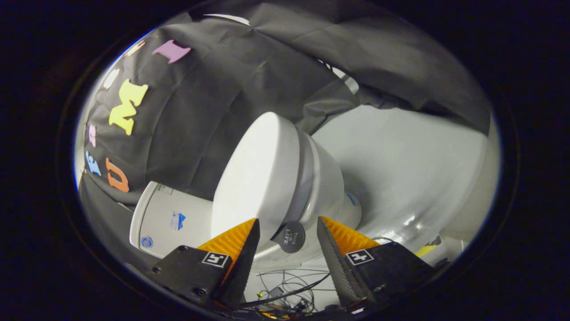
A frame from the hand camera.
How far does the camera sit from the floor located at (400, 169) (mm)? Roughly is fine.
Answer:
Maybe 412 mm.
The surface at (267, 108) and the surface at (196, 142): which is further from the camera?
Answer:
The surface at (267, 108) is more distant.
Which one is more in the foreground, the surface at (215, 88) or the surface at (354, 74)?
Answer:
The surface at (354, 74), by the look of it.
